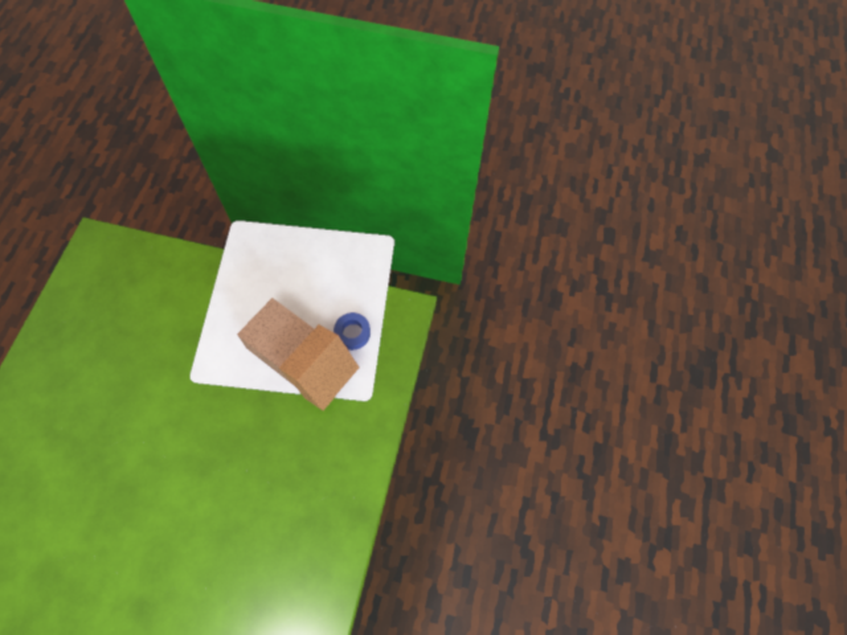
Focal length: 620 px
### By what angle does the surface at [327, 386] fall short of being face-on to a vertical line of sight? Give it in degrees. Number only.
68

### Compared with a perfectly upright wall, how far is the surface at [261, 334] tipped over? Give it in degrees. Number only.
90

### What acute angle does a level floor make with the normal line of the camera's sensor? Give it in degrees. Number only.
66

